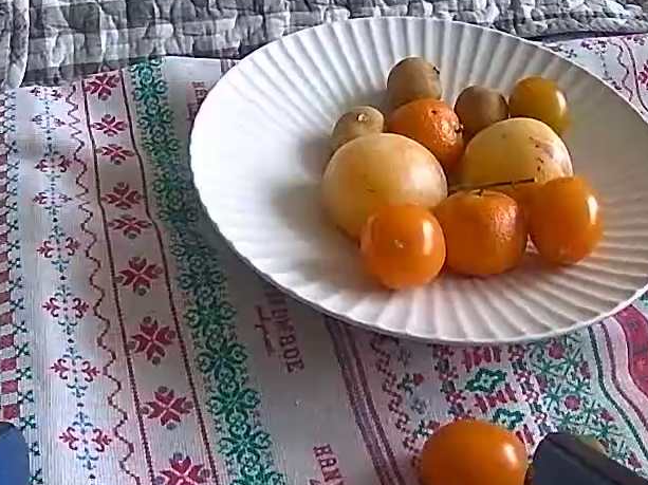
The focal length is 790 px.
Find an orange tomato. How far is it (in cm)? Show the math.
Location: (401, 238)
Endpoints: (397, 205), (409, 288)
Apparent size = √((409 - 397)² + (288 - 205)²) = 84 px
Actual size ≈ 3.0 cm
Distance from the camera = focal length × actual size / apparent size = 790 × 3.0 / 84 = 28.2 cm
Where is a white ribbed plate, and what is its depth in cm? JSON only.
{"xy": [260, 133], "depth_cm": 34.7}
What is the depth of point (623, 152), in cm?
33.6
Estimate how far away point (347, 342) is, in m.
0.287
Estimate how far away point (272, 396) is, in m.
0.281
